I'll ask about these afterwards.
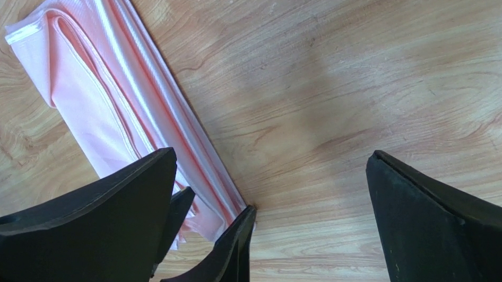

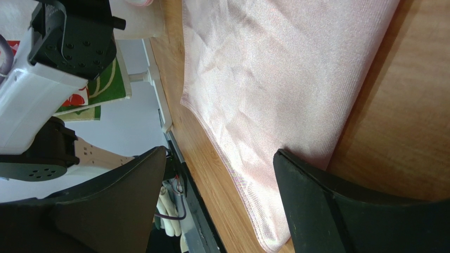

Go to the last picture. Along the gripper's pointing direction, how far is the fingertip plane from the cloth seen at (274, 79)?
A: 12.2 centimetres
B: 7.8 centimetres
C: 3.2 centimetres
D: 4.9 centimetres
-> C
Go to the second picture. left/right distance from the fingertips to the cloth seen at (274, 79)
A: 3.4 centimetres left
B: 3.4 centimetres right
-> B
